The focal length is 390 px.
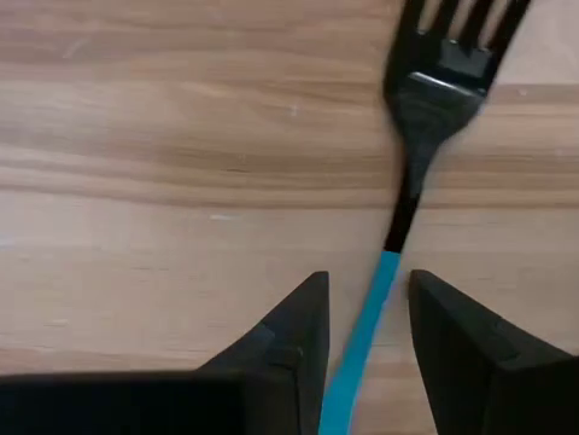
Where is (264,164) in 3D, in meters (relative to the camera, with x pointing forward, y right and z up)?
(0.105, -0.006, 0.014)

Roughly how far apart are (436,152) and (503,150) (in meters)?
0.017

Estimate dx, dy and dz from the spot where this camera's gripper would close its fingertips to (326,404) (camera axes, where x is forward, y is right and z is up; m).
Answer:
(0.022, -0.009, -0.043)

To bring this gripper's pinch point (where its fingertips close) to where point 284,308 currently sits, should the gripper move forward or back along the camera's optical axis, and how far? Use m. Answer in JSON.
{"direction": "back", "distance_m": 0.027}

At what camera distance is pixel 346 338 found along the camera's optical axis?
0.120 m

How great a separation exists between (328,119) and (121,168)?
57mm

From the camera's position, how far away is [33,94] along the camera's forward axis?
106 mm

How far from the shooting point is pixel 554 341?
0.112m

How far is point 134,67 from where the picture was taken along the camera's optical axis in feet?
0.330

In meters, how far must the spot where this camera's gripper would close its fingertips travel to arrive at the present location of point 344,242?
0.014

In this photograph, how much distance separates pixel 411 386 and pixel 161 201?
0.096 meters

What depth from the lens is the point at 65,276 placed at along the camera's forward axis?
123 mm

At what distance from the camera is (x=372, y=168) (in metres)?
0.102

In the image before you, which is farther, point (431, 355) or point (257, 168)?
point (257, 168)

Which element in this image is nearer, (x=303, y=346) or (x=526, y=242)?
(x=303, y=346)

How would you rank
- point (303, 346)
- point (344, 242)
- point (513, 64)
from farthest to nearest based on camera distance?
point (344, 242)
point (513, 64)
point (303, 346)

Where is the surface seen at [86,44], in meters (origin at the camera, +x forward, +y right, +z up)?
(0.100, -0.049, 0.042)

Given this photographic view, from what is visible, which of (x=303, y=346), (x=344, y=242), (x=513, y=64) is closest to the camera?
(x=303, y=346)

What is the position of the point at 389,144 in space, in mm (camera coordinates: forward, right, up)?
(99, 26, 19)

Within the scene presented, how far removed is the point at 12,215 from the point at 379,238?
104 millimetres

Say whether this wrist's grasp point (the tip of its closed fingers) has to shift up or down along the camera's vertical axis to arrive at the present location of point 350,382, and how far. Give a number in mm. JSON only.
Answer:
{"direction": "down", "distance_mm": 34}

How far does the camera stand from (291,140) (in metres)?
0.102

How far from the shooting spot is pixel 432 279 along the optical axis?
0.304ft

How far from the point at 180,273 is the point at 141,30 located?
0.065 m

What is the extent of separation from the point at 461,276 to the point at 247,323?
0.065 m

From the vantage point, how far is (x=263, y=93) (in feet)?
0.325

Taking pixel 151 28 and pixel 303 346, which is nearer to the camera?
pixel 303 346
